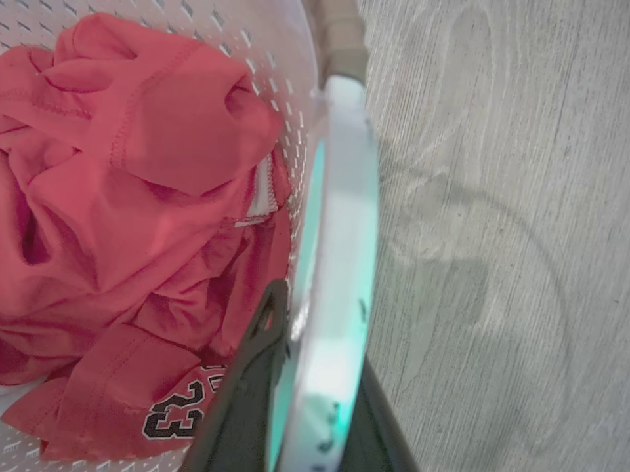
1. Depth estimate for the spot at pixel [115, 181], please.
That's 13.9 centimetres.
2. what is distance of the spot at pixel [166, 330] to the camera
The camera is 17.0 centimetres from the spot at pixel [166, 330].
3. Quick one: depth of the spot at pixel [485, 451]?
Estimated at 23.5 centimetres.
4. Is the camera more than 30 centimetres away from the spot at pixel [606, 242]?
No.
